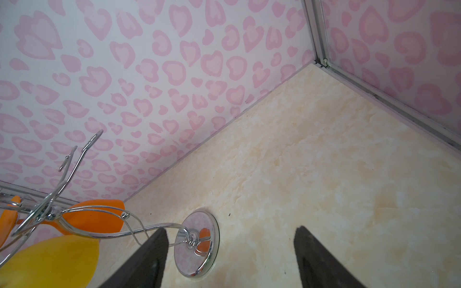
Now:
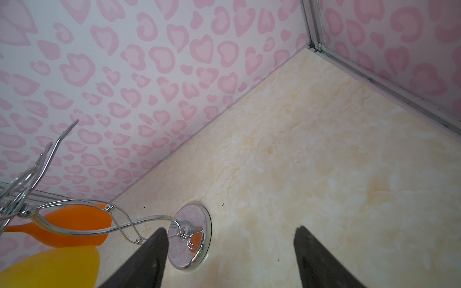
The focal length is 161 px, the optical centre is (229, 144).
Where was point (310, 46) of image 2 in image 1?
[316, 61]
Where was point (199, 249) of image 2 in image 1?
[207, 258]
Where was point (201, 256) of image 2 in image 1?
[208, 265]
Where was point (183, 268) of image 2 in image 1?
[190, 275]
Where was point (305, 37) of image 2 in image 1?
[311, 53]
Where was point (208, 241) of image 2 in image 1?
[216, 249]
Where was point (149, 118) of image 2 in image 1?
[158, 127]
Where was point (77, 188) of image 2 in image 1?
[85, 192]
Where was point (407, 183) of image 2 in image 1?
[414, 201]
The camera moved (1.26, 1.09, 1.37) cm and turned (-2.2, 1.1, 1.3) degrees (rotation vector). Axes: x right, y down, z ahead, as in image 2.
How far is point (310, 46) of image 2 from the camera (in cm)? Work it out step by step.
Same point in image 1: (316, 61)
Lens distortion: small, but non-square pixels can throw off triangulation
Depth by eye ≈ 52.9 cm
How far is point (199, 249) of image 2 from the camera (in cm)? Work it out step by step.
Same point in image 1: (207, 258)
Lens distortion: small, but non-square pixels can throw off triangulation
Depth by eye ≈ 37.6 cm
